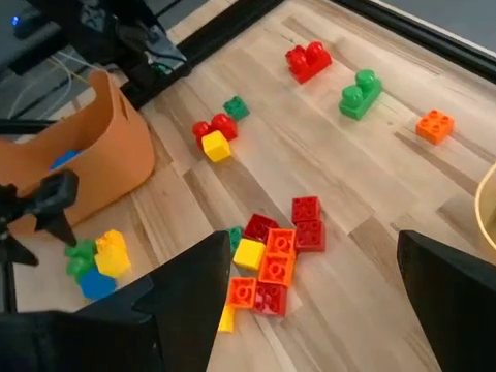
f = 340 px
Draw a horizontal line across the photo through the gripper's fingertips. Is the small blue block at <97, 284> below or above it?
below

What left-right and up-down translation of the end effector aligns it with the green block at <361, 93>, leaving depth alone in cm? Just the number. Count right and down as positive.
(9.0, -1.4)

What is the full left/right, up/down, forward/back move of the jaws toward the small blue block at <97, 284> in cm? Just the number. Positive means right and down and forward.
(-26.3, 22.2, 27.2)

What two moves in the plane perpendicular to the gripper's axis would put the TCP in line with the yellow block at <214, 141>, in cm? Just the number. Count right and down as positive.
(-11.9, 5.6)

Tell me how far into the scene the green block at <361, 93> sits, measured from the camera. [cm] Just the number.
45.5

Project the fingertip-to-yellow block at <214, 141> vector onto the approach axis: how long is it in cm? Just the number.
39.6

